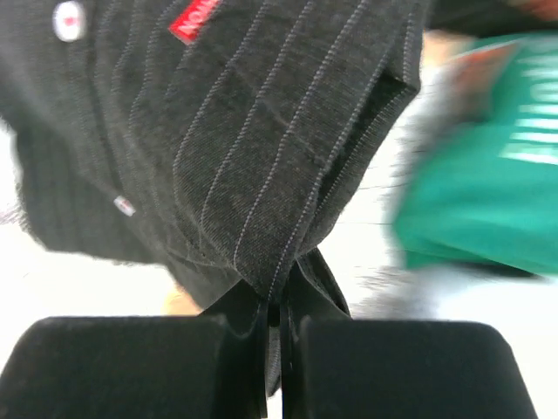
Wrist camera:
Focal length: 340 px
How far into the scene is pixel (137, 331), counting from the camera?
around 3.3 centimeters
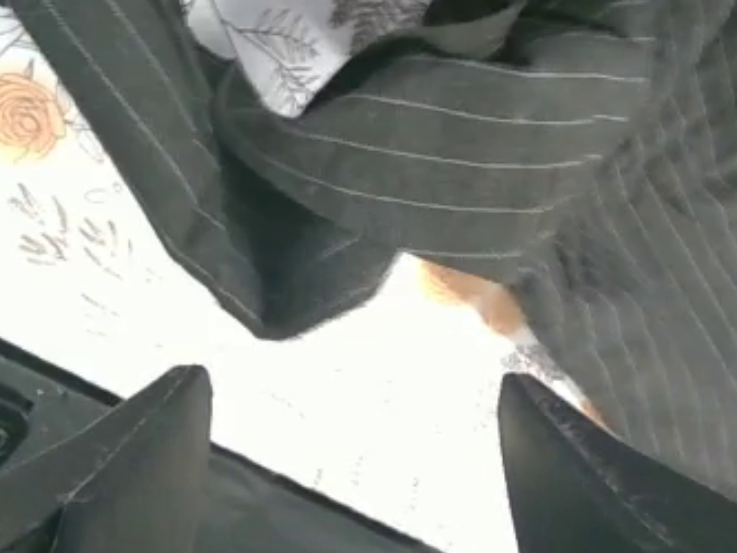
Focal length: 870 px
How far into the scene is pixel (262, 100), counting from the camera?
around 27.9 centimeters
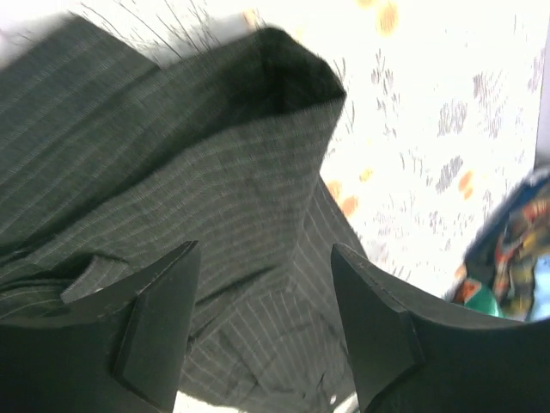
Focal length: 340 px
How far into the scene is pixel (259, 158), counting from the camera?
around 21.6 centimeters
